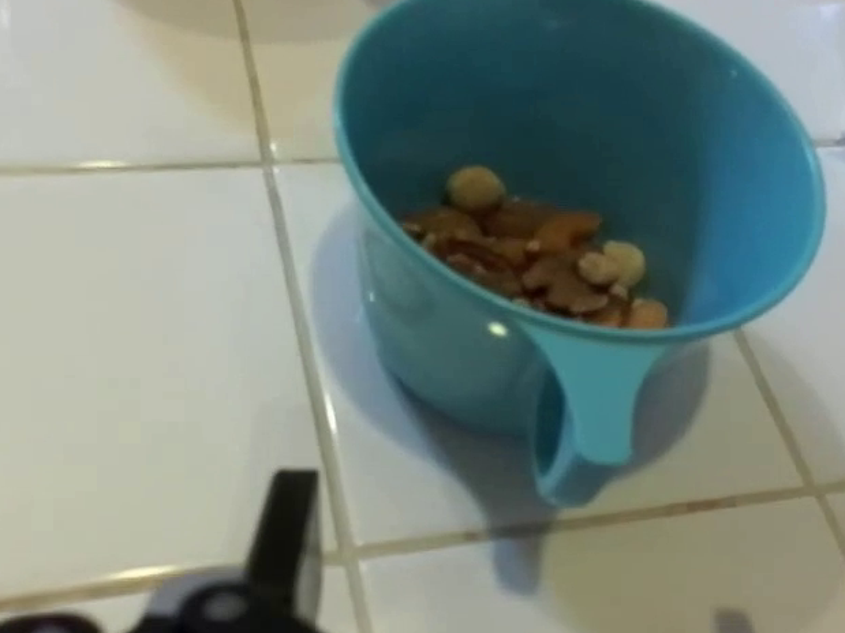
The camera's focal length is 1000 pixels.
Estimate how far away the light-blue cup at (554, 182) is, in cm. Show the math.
Actual size: about 10.0 cm
Endpoints: (383, 364), (701, 28)
Size in the image = sqrt((701 - 383)^2 + (364 - 28)^2) = 463 px
Distance from the camera = focal length * actual size / size in the image = 1000 * 10.0 / 463 = 21.6 cm
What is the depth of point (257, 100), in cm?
27.2
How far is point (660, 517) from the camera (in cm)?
22.0
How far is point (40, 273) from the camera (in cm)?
22.8
